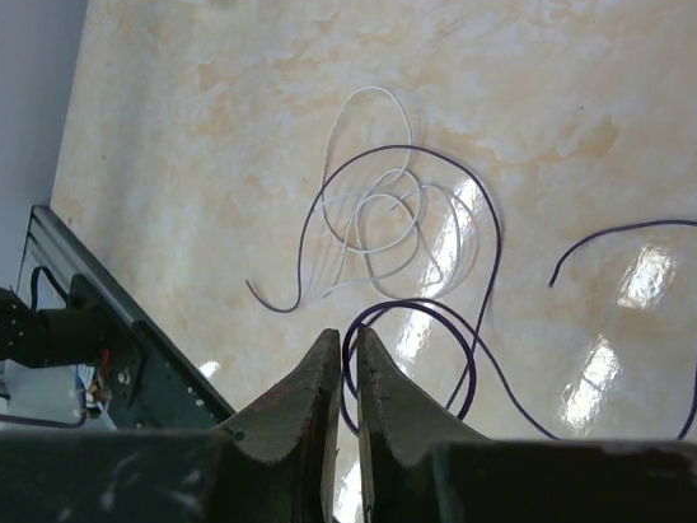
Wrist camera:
What's the camera depth reading for the point at column 691, row 272 (inches)?
approx. 8.0 inches
Which one is farther, camera-wise: the point at column 102, row 514 or the point at column 234, row 304?
the point at column 234, row 304
Need depth of the point at column 597, row 167 from the camera. Use inches.
approx. 9.1 inches
Can you tell how far the point at column 239, row 192 is from the camera (inches)?
approx. 16.4 inches
Taking depth into account, what's the distance between the point at column 586, row 85 and the point at column 239, row 192 (inches)?
approx. 10.8 inches
